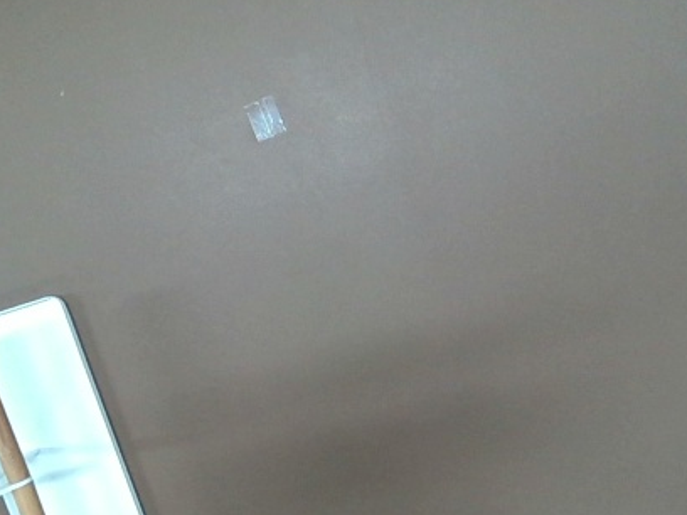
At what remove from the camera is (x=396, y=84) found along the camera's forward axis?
1.708 feet

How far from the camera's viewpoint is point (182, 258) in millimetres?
530

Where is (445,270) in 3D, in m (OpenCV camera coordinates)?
(0.082, 0.011, 0.528)

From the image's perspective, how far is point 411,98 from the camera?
52.1 cm

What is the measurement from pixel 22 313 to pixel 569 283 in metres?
0.448

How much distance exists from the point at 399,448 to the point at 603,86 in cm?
33.2

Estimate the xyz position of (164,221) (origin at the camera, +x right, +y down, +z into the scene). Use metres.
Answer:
(-0.145, -0.029, 0.529)

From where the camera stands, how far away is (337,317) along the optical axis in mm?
531

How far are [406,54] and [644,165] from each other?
0.207m

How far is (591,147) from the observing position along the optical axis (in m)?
0.521

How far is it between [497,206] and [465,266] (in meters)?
0.054

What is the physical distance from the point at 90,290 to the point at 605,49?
45.2cm

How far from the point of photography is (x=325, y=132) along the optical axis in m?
0.523

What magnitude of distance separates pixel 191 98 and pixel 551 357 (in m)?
0.357

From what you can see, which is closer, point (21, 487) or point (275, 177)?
point (21, 487)

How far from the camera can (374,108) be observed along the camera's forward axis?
52.2cm

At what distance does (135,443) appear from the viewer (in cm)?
53.9

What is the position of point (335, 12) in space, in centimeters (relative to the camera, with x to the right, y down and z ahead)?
(-0.6, -18.8, 51.9)

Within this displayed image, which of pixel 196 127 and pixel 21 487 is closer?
pixel 21 487

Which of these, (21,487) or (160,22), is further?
(160,22)

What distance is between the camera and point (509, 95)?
520 millimetres
